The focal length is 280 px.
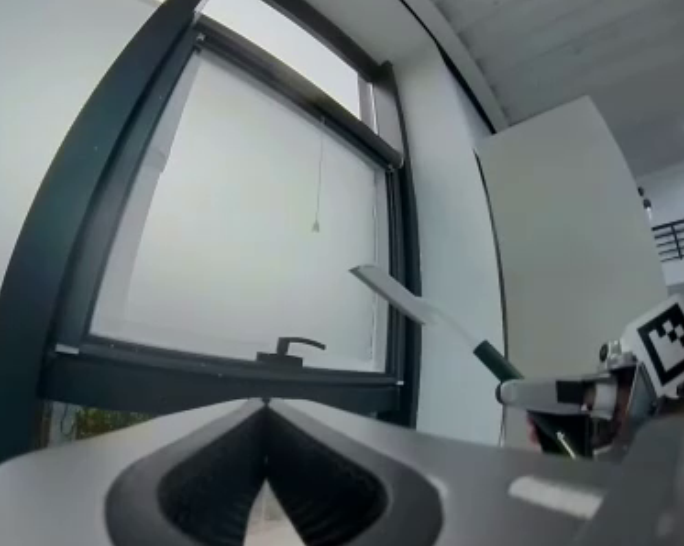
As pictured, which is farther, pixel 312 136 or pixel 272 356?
pixel 312 136

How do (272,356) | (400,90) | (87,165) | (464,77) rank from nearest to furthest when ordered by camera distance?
1. (87,165)
2. (272,356)
3. (400,90)
4. (464,77)

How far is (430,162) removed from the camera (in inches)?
40.12

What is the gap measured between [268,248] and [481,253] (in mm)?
611

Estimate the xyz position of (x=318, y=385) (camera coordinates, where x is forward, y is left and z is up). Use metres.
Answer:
(0.578, 0.045, -0.244)

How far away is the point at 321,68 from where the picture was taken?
3.359 feet

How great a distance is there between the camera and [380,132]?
1175 mm

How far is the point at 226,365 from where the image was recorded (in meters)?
0.429

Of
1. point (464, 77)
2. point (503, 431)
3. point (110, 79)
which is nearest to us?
point (110, 79)

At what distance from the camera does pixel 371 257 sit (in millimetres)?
945

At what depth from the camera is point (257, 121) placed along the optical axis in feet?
2.218

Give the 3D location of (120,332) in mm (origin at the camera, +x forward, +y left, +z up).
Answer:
(352, 355, -101)

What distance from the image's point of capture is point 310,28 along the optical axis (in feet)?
3.362

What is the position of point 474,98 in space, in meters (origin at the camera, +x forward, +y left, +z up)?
(1.577, -0.876, 1.076)

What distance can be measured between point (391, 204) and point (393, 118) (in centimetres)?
46.3

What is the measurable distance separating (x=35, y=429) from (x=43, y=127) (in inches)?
19.33

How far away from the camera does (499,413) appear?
0.661m

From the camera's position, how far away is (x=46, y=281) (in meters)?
0.213

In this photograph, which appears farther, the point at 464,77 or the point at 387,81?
the point at 464,77

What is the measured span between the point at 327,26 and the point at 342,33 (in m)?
0.086

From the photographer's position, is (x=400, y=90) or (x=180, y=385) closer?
(x=180, y=385)

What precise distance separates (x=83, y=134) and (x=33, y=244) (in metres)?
0.181

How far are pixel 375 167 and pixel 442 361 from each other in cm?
72.6
